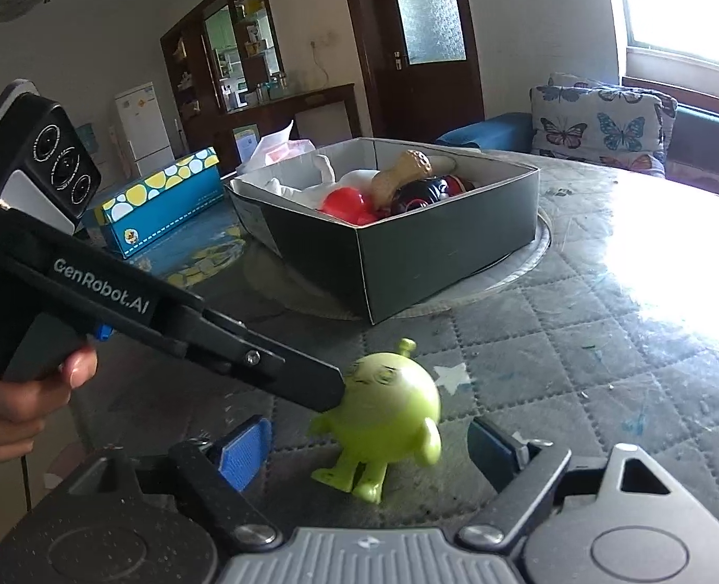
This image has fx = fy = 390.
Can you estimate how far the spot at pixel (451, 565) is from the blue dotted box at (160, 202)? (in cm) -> 62.3 centimeters.
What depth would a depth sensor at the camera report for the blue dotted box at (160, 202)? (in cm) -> 54.3 centimeters.
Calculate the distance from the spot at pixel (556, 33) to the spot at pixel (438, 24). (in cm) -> 97.5 centimeters.
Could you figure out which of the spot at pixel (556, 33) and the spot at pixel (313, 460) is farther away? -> The spot at pixel (556, 33).
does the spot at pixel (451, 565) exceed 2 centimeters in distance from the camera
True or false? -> True.
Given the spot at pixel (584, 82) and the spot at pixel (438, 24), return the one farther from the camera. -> The spot at pixel (438, 24).
